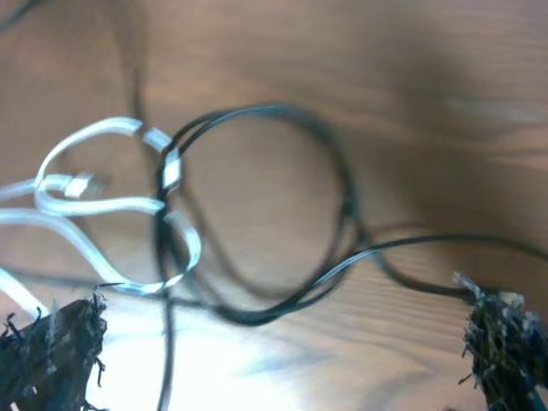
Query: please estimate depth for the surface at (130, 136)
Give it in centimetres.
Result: About 30.6 centimetres
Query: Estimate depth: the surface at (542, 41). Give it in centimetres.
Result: About 32.9 centimetres
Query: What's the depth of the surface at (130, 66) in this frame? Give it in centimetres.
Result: About 31.5 centimetres
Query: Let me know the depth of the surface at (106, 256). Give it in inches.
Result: About 11.5 inches
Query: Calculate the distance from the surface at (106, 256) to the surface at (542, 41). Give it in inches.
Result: About 16.6 inches
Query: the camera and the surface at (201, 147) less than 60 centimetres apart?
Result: Yes
